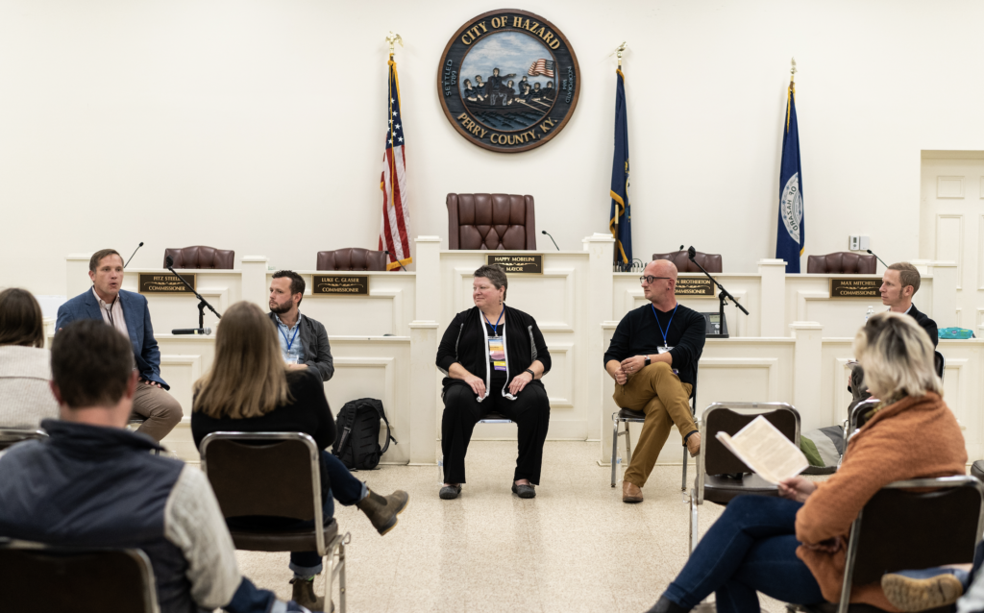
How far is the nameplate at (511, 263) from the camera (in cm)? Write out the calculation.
Opposite edges: (487, 263), (542, 263)
Physical span ≈ 38.4 cm
Span in the image = 542 - 487 = 55 px
Focal length ≈ 750 px
Depth = focal length × physical span / span in the image = 750 × 38.4 / 55 = 523.6 cm
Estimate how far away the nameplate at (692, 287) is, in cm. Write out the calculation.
Opposite edges: (675, 286), (714, 286)
Physical span ≈ 28.2 cm
Span in the image = 714 - 675 = 39 px
Depth = focal length × physical span / span in the image = 750 × 28.2 / 39 = 542.3 cm
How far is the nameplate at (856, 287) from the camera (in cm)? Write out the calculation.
Opposite edges: (830, 286), (880, 286)
Physical span ≈ 37.9 cm
Span in the image = 880 - 830 = 50 px
Depth = focal length × physical span / span in the image = 750 × 37.9 / 50 = 568.5 cm
